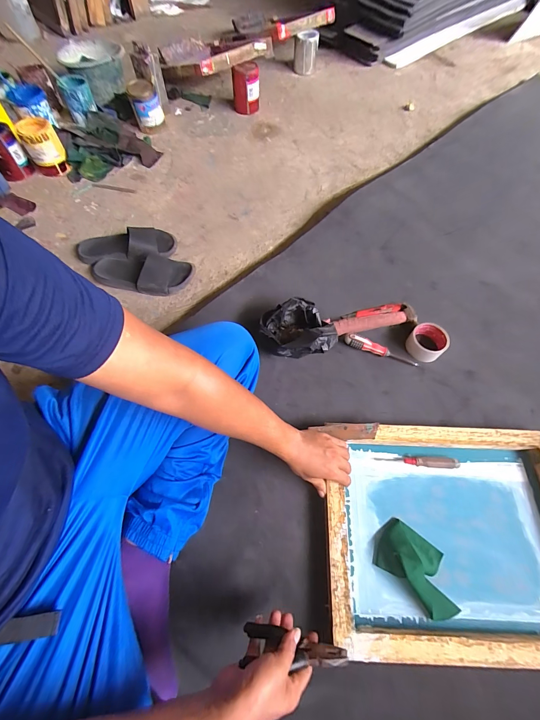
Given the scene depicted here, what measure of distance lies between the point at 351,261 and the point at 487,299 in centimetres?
36.4

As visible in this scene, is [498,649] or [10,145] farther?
[10,145]

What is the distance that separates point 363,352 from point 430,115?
118.7 cm

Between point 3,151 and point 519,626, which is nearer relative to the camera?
point 519,626

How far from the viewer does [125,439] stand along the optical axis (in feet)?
1.602

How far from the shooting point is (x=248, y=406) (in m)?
0.462

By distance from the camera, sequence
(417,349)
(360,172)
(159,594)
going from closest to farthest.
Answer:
(159,594), (417,349), (360,172)

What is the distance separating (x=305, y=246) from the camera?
0.884 metres

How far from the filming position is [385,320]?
2.535ft

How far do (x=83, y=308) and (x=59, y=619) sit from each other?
15.02 inches

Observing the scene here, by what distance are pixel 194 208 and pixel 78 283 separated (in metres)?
0.814

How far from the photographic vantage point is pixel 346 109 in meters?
1.205

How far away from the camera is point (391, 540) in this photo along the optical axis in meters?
0.565

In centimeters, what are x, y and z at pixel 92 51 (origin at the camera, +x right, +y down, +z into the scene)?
(-58.6, -101.5, 101.5)

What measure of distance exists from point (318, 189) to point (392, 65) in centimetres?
87.8

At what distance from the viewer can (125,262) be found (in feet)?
2.807

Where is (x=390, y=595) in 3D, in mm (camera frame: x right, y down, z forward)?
(211, 414, 540)

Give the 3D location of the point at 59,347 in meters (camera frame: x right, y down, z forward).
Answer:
(-0.188, -0.011, 0.276)

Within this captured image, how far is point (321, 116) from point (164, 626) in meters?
1.572

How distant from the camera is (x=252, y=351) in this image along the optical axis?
2.016 feet

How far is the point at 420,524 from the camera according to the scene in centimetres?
59.8

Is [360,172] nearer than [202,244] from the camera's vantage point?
No

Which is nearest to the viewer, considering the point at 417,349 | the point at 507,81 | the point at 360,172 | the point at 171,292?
the point at 417,349
